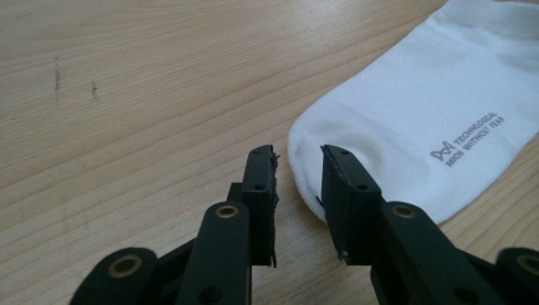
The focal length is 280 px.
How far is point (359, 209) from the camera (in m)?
0.072
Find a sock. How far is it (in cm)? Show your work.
Location: (432, 116)
Edge pixels: (384, 54), (485, 187)
Apparent span = sqrt((485 - 384)^2 + (187 - 54)^2) = 167 px
Physical span: about 8.5 cm
Depth = focal length * physical span / apparent span = 280 * 8.5 / 167 = 14.3 cm
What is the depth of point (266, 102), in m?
0.150
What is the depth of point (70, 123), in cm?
15.0
